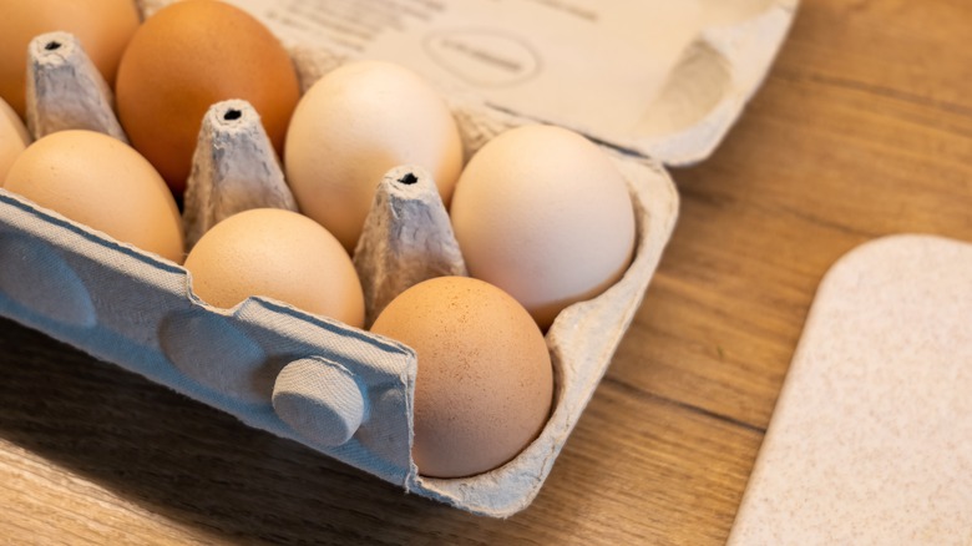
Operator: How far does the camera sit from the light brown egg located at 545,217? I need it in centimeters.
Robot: Roughly 36.3 cm
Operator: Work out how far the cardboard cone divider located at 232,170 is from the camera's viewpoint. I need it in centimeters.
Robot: Roughly 37.5 cm
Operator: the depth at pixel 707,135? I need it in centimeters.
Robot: Roughly 42.5 cm
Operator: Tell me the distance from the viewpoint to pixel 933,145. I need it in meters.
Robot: Roughly 0.471 m
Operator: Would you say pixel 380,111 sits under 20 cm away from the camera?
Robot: No
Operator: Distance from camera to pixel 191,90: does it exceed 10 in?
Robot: Yes
